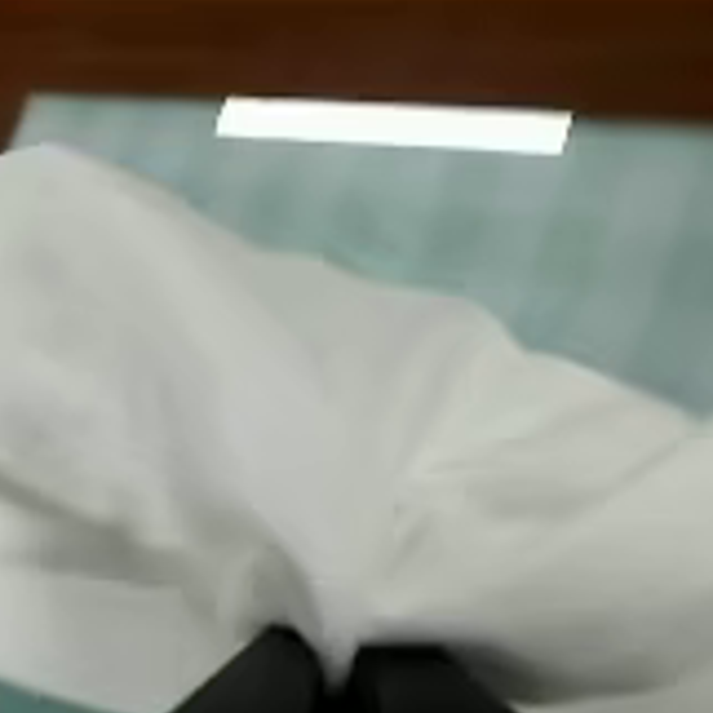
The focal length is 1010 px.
**Question:** If you stretched a string from the point at (387, 648) straight to the point at (467, 684), how long would it be?
**Answer:** 1.8 cm.

**Question:** Find the distance between the point at (263, 693) and the camera.
**Answer:** 14.2 cm.

**Question:** is the point at (467, 684) further away than 40 cm from cam
Return a boolean.
**Answer:** False

**Question:** is the point at (396, 662) nearer to camera compared to the point at (635, 378)
Return a boolean.
**Answer:** True

**Question:** What distance is the point at (387, 648) from the camera at?
**Answer:** 16.1 cm.

**Question:** How far from the point at (396, 662) is the point at (263, 693)?
**Answer:** 2.4 cm.

